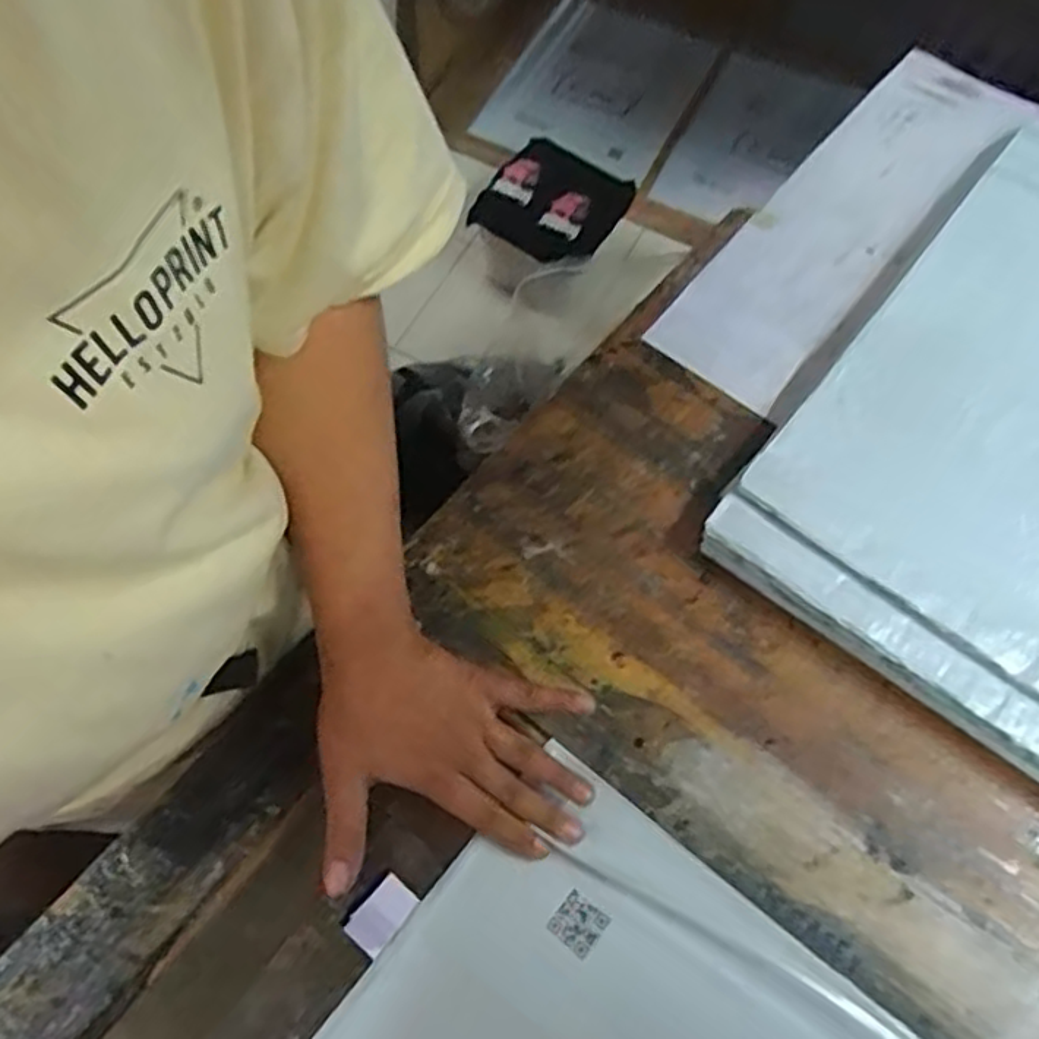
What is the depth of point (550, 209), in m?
1.615
